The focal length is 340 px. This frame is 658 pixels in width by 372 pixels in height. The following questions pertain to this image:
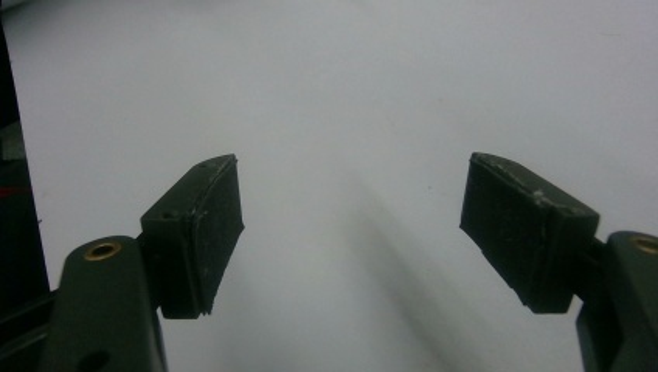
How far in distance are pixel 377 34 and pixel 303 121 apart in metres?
0.09

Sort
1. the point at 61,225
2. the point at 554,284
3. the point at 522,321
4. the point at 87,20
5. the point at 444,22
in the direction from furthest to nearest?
the point at 87,20 → the point at 444,22 → the point at 61,225 → the point at 522,321 → the point at 554,284

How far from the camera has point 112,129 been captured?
231mm

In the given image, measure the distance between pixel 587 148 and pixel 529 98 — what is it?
41mm

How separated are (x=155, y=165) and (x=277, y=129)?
0.08 meters

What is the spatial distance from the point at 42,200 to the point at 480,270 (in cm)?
25.1

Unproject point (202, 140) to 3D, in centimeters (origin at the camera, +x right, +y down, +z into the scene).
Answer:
(-7.9, -2.9, 21.2)

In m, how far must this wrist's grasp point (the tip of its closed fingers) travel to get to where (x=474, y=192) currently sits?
0.04

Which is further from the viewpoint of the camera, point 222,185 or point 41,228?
point 41,228

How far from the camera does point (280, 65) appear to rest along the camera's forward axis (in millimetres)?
237

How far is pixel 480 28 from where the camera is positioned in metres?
0.23

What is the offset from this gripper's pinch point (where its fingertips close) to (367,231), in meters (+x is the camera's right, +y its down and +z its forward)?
(0.010, 0.016, 0.051)

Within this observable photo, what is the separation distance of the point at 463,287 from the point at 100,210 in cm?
20.0

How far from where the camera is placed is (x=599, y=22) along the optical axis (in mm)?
212

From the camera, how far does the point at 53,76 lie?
276 mm

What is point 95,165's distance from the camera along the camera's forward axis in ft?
0.71

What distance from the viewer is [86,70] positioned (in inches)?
10.74

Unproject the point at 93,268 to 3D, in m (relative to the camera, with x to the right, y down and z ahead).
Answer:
(-0.044, 0.016, 0.063)

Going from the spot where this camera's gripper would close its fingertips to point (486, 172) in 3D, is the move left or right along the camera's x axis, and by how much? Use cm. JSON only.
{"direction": "right", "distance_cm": 3.3}

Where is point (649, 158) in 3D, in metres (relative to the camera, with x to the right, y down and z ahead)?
(0.152, -0.013, 0.159)

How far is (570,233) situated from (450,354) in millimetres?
83

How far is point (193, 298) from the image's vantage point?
74mm

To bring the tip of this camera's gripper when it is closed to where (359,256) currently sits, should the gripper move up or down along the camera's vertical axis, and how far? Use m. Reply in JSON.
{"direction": "down", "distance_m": 0.026}

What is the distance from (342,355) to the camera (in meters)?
0.14

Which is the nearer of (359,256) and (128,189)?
(359,256)

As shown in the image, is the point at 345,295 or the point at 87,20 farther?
the point at 87,20

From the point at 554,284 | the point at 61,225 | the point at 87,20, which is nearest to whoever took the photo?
the point at 554,284
